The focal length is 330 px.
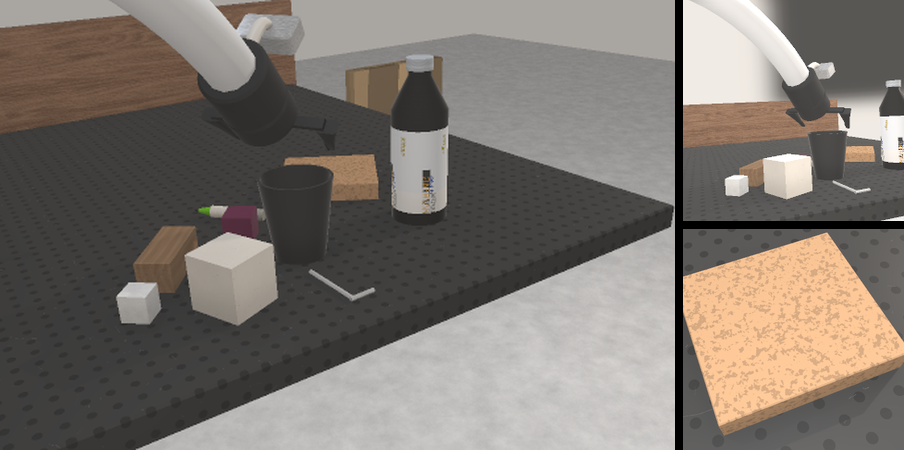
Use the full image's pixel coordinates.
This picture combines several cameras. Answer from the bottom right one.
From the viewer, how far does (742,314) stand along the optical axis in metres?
0.220

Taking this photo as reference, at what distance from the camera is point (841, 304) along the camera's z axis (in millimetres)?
226

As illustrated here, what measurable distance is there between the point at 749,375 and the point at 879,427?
8.6 cm

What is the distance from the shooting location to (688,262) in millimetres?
272

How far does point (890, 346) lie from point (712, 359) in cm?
11.1

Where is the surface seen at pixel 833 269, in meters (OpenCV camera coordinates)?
(0.029, -0.051, 0.242)

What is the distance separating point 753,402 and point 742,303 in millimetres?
72

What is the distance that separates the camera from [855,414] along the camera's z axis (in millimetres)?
212

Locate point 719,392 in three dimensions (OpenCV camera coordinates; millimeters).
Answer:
(-44, 31, 191)

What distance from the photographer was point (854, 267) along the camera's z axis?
10.78 inches

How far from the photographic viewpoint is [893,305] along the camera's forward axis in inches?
10.07

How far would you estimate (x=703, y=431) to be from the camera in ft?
0.662

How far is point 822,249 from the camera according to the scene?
9.93 inches
